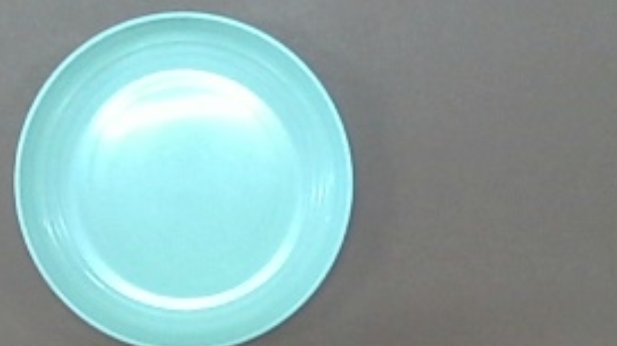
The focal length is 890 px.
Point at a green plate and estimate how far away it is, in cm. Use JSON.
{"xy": [185, 180], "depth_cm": 53.3}
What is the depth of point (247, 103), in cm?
52.6
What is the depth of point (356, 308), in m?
0.55
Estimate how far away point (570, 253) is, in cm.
54.5
